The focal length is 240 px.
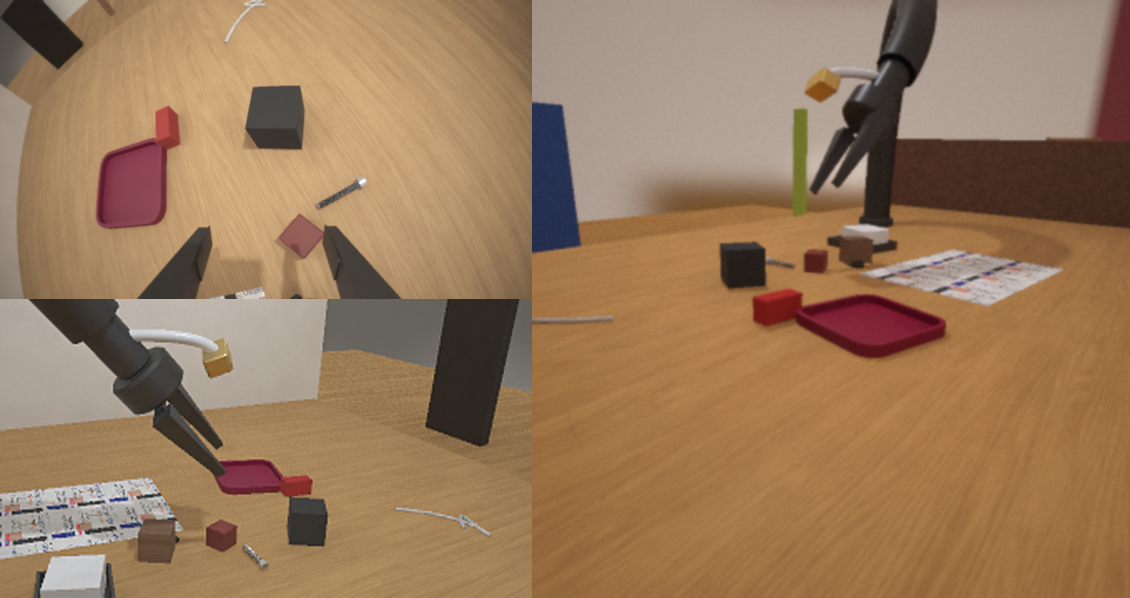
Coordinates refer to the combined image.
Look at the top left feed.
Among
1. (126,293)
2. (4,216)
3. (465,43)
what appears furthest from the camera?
(4,216)

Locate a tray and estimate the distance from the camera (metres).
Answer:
(133, 186), 0.312 metres

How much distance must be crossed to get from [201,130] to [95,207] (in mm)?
222

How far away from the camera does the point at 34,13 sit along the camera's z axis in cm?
132.2

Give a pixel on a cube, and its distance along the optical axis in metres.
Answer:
(302, 236), 0.212 metres

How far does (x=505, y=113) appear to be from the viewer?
0.735ft

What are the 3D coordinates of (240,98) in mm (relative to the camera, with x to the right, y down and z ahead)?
(-35, -70, 328)

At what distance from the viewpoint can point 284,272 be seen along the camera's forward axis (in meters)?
0.23

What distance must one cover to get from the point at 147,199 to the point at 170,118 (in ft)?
0.38

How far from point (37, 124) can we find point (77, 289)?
1.728 feet

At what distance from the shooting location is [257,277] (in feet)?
0.77

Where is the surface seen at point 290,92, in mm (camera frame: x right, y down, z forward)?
(26, -59, 249)

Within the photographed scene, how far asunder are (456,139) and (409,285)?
178 mm

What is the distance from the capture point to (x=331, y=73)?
0.31 meters

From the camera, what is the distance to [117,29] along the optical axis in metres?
0.54

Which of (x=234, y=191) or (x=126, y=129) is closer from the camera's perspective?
(x=234, y=191)

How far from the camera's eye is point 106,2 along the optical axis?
73.72 inches

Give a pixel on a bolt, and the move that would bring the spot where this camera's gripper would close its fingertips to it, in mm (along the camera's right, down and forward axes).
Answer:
(344,192), offset (80, -3, 113)

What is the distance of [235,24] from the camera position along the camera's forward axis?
1.291ft

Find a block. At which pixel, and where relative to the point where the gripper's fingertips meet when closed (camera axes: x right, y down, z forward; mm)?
(167,128), offset (-130, -75, 175)
